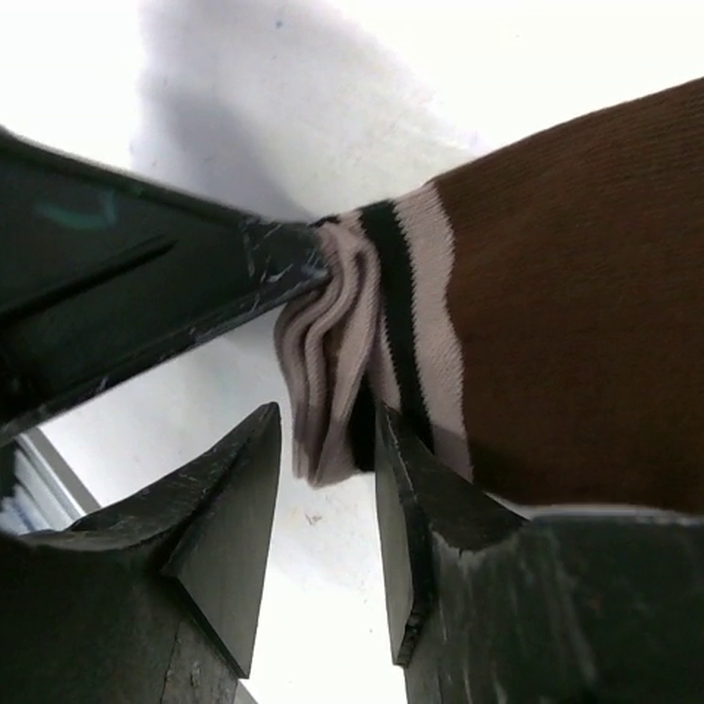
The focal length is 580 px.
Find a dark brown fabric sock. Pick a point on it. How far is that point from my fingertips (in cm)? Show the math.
Where the fingertips would meet: pixel (325, 420), depth ≈ 14.9 cm
Dark brown fabric sock: pixel (603, 272), depth ≈ 10.9 cm
Forward = object depth - fingertip depth = 10.9 - 14.9 = -4.0 cm
Right of the fingertips ≈ 5.4 cm
Down from the fingertips ≈ -3.3 cm
Straight-line distance = √(forward² + right² + down²) = √((-4.0)² + 5.4² + (-3.3)²) = 7.5 cm
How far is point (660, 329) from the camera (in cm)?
10.6
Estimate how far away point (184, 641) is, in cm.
7.1
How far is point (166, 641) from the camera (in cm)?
6.5
